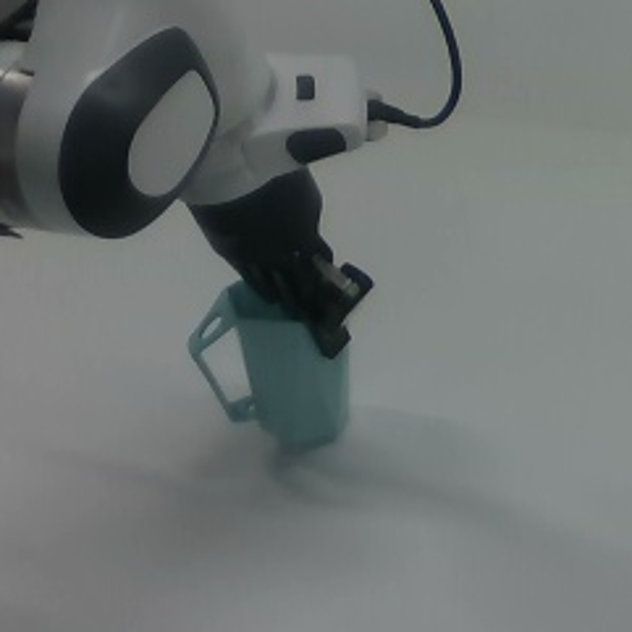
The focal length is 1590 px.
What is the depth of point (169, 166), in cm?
79.2
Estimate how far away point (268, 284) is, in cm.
99.8
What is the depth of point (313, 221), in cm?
94.6
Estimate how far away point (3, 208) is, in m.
0.784
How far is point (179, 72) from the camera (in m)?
0.789
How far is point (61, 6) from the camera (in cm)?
77.6
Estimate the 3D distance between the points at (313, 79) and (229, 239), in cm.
10.8
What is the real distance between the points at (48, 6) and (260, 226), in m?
0.196
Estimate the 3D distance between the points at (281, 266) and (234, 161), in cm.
11.0
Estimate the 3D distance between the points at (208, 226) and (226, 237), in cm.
1.2
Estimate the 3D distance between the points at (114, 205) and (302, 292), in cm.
24.0
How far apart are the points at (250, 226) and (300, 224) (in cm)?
3.2
